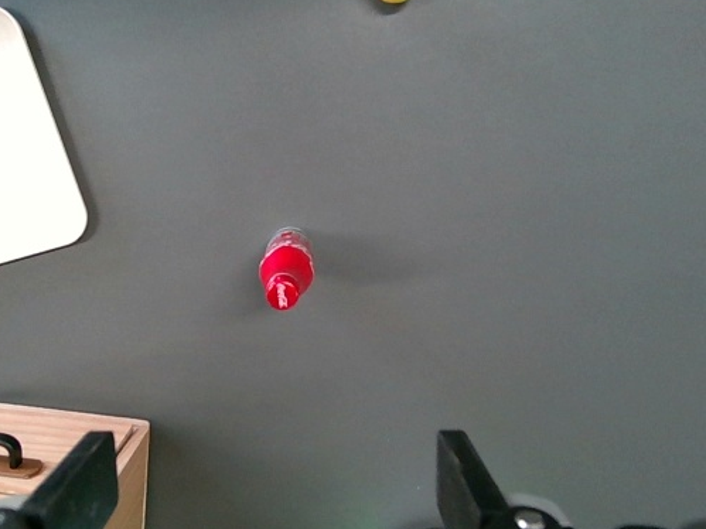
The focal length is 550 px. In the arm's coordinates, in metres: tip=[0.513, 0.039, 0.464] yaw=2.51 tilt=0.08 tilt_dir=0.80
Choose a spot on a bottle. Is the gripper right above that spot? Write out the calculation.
Bottle: at (287, 263)
Going straight down, the gripper lands at: (301, 218)
Offset right in the picture: about -0.010 m
Offset up in the picture: about -0.023 m
Picture right, in the arm's axes = (cos(yaw), sin(yaw)) = (cos(2.51), sin(2.51)) = (-0.807, 0.590)
Picture up, in the arm's axes = (-sin(yaw), cos(yaw)) = (-0.590, -0.807)
Move = offset right * picture right + offset up * picture up = -0.010 * (-0.807, 0.590) + (-0.023) * (-0.590, -0.807) = (0.022, 0.013) m
Goal = tip + move = (0.513, 0.039) + (0.022, 0.013) = (0.535, 0.052) m
Distance to move = sqrt(0.022^2 + 0.013^2) = 0.026 m
Lined up (within 0.02 m)? 0.026 >= 0.02, so no
